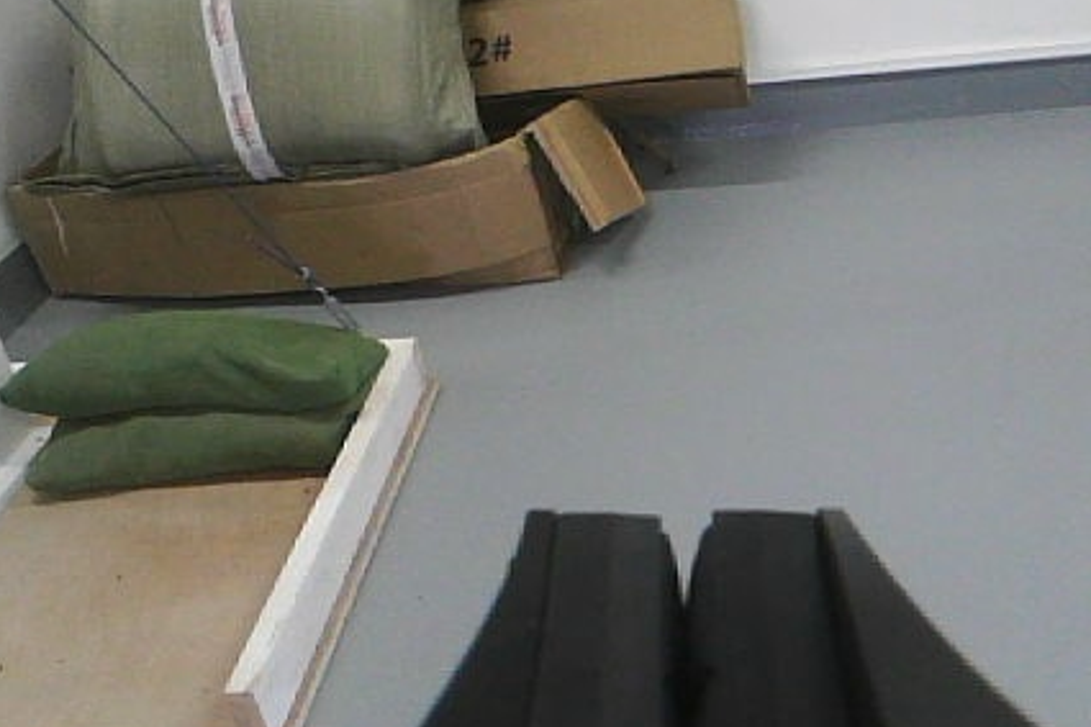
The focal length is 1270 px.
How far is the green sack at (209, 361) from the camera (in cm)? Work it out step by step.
Real size ≈ 45.6 cm
Opposite edges: (23, 367), (382, 357)
Size in the image = √((382 − 23)² + (367 − 357)²) = 359 px
Depth = focal length × real size ÷ size in the image = 1270 × 45.6 ÷ 359 = 161.3 cm
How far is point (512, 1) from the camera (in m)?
2.248
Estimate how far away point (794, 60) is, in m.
2.478
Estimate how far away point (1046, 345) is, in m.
1.766
